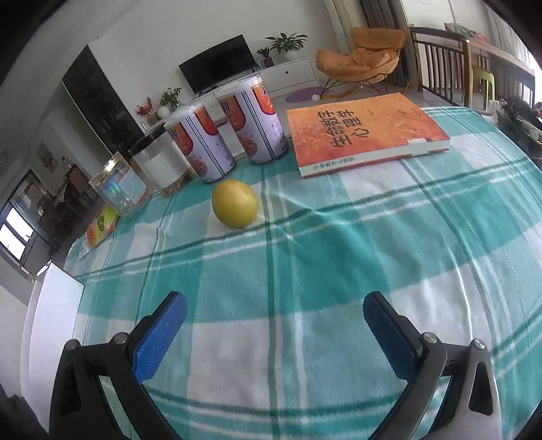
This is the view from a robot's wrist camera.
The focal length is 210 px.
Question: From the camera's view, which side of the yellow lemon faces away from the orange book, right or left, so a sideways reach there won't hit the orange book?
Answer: left

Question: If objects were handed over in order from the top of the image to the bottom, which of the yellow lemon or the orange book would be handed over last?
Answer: the yellow lemon

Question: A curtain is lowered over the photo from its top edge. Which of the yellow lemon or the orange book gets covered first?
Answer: the orange book

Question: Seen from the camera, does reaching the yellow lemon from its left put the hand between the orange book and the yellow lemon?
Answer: no

